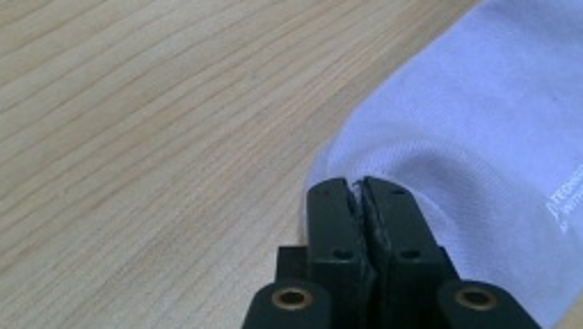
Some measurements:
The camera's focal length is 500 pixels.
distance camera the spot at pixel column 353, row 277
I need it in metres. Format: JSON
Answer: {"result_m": 0.077}
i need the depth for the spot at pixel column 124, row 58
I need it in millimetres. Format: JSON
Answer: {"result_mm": 169}
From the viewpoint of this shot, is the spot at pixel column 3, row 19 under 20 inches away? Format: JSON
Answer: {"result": true}
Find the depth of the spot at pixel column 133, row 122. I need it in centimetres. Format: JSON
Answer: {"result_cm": 15.8}
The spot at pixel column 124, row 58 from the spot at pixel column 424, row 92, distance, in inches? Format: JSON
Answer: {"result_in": 3.9}
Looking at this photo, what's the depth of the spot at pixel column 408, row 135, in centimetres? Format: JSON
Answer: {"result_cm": 12.8}
